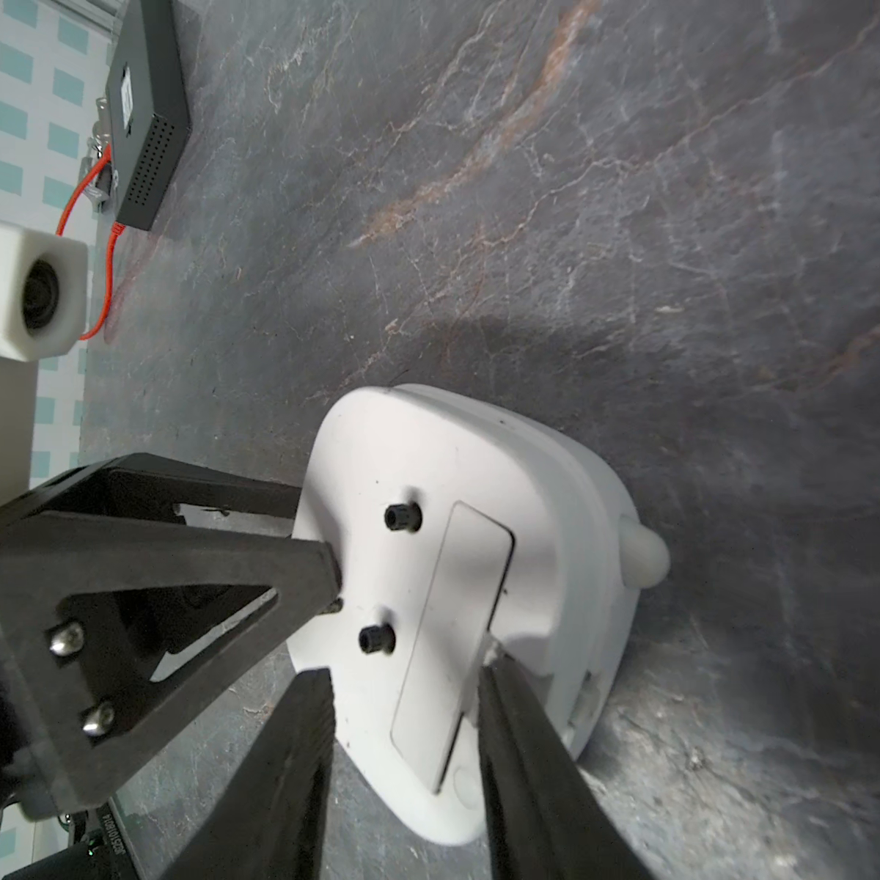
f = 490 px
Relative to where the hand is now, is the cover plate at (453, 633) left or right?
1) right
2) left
1
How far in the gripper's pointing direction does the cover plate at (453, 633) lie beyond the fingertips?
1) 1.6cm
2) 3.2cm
1
